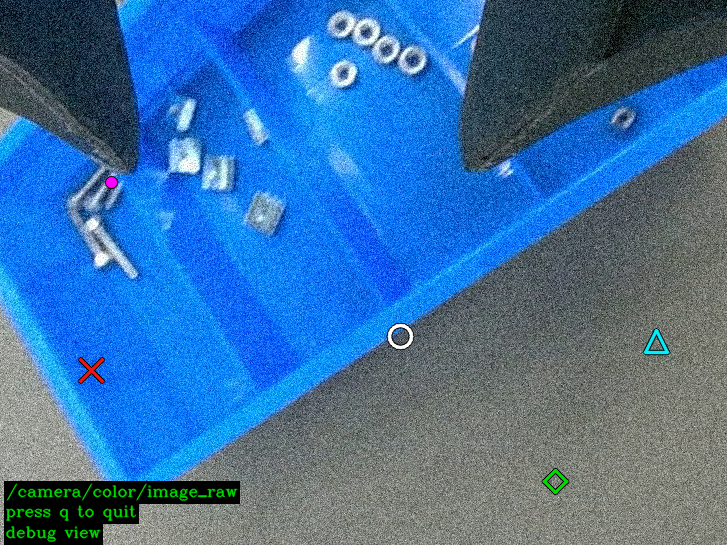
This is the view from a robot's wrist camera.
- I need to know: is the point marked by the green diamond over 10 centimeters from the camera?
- Yes.
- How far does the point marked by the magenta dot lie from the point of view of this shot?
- 39.3 centimeters.
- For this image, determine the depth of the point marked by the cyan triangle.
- 32.8 centimeters.
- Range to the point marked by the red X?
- 35.0 centimeters.
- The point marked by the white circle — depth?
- 36.3 centimeters.
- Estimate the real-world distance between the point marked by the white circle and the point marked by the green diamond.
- 10.9 centimeters.
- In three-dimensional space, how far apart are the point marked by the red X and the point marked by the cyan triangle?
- 29.5 centimeters.
